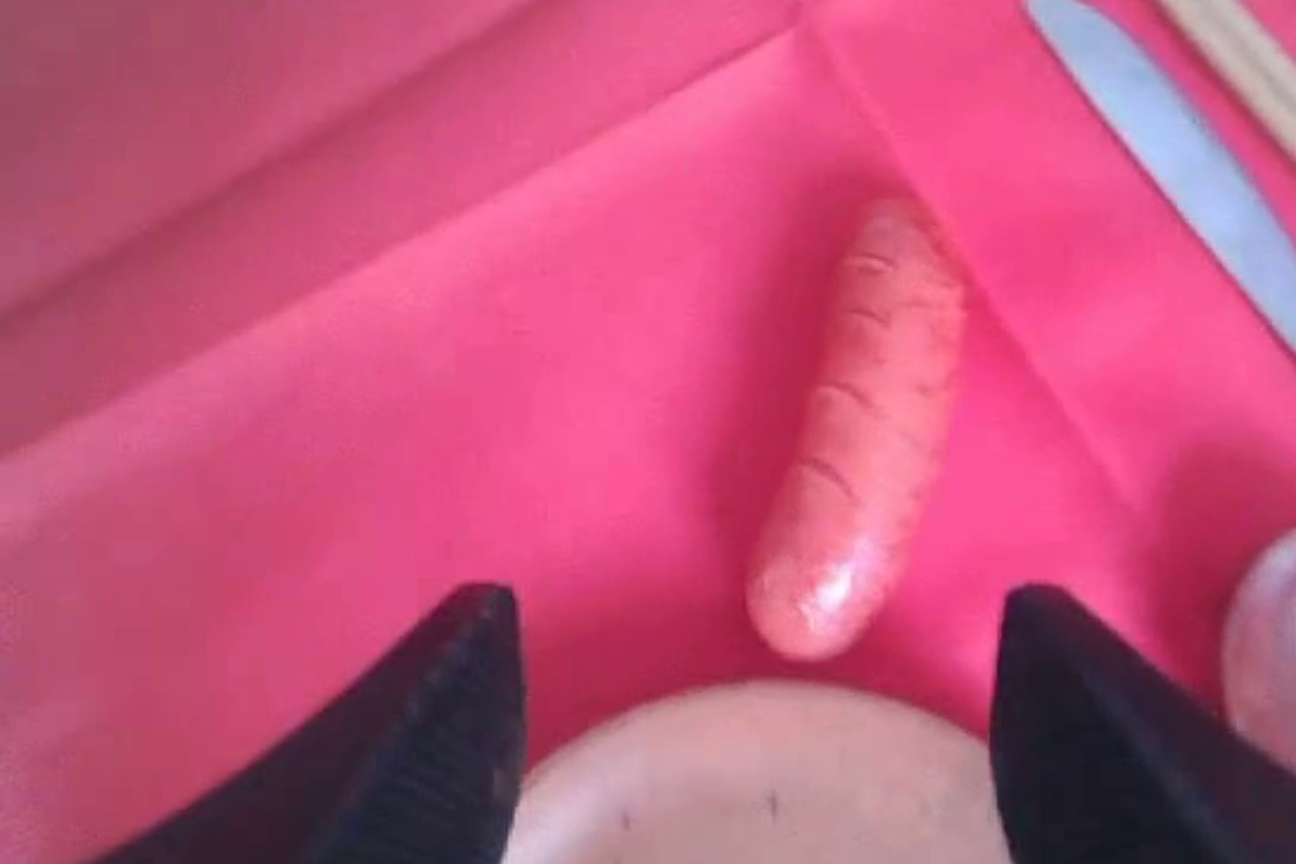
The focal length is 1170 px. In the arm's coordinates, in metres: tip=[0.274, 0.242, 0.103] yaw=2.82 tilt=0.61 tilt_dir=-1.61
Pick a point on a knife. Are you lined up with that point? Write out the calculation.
Knife: pixel (1235, 224)
Going straight down, the gripper lands at: (855, 646)
Error right in the picture ≈ 0.078 m
Error up in the picture ≈ 0.087 m
Picture right, in the arm's axes = (cos(yaw), sin(yaw)) = (cos(2.82), sin(2.82)) = (-0.949, 0.316)
Picture up, in the arm's axes = (-sin(yaw), cos(yaw)) = (-0.316, -0.949)
Move = error right × picture right + error up × picture up = 0.078 × (-0.949, 0.316) + 0.087 × (-0.316, -0.949) = (-0.102, -0.058) m
Target = tip + move = (0.274, 0.242) + (-0.102, -0.058) = (0.172, 0.184) m
Distance to move = √((-0.102)² + (-0.058)²) = 0.117 m
Lined up (within 0.02 m)? 0.117 ≥ 0.02, so no
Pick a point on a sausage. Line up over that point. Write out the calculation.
Sausage: pixel (867, 426)
Going straight down, the gripper lands at: (855, 646)
Error right in the picture ≈ 0.003 m
Error up in the picture ≈ 0.040 m
Picture right, in the arm's axes = (cos(yaw), sin(yaw)) = (cos(2.82), sin(2.82)) = (-0.949, 0.316)
Picture up, in the arm's axes = (-sin(yaw), cos(yaw)) = (-0.316, -0.949)
Move = error right × picture right + error up × picture up = 0.003 × (-0.949, 0.316) + 0.040 × (-0.316, -0.949) = (-0.015, -0.037) m
Target = tip + move = (0.274, 0.242) + (-0.015, -0.037) = (0.259, 0.205) m
Distance to move = √((-0.015)² + (-0.037)²) = 0.040 m
Lined up before the move (within 0.02 m)? 0.040 ≥ 0.02, so no
